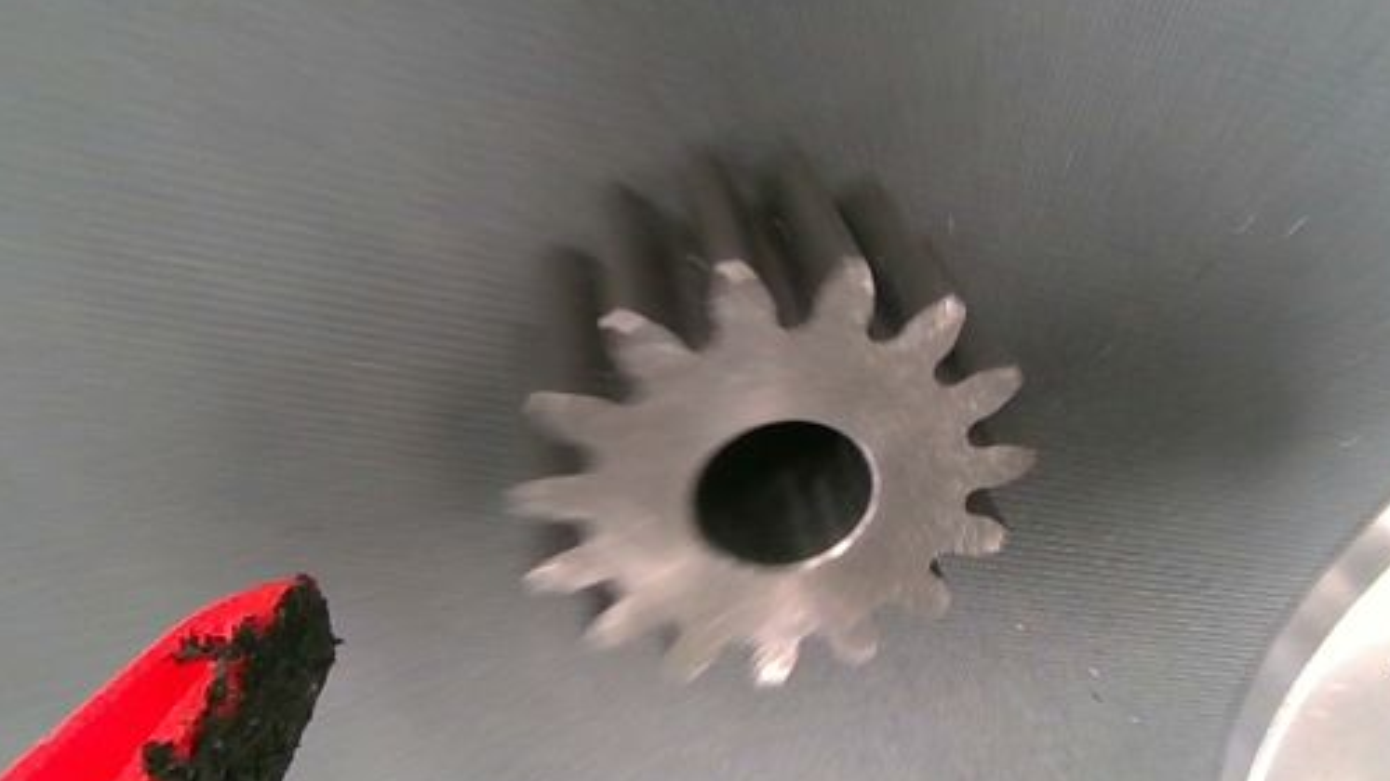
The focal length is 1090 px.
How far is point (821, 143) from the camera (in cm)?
9.5
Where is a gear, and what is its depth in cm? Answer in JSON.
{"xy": [763, 355], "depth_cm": 7.7}
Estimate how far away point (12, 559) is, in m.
0.103
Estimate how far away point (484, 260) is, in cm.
9.5
